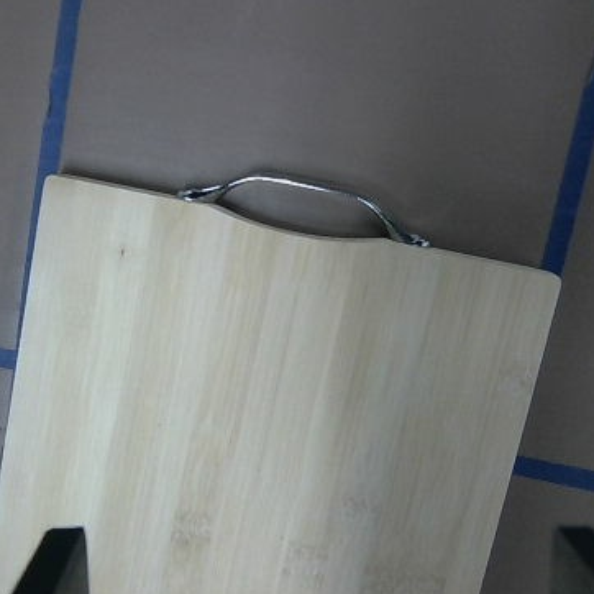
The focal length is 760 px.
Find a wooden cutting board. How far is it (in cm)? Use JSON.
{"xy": [273, 419], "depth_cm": 36.0}
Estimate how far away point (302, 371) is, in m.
0.35
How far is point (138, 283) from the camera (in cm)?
36.0
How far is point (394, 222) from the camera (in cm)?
35.3
